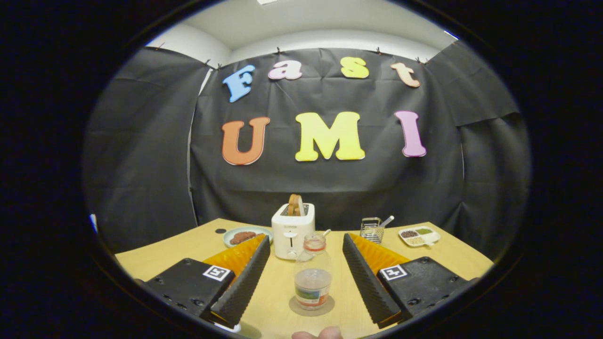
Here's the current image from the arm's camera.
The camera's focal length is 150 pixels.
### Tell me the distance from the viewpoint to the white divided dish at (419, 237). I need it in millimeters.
417 millimeters.

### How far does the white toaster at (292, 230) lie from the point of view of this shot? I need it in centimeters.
40.4 centimeters.

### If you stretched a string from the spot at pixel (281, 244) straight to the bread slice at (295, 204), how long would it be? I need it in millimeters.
151 millimeters.

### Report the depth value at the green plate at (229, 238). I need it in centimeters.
50.6 centimeters.

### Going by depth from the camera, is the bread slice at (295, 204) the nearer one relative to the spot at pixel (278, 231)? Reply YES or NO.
NO.

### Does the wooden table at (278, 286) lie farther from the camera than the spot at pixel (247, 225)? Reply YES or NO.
NO.

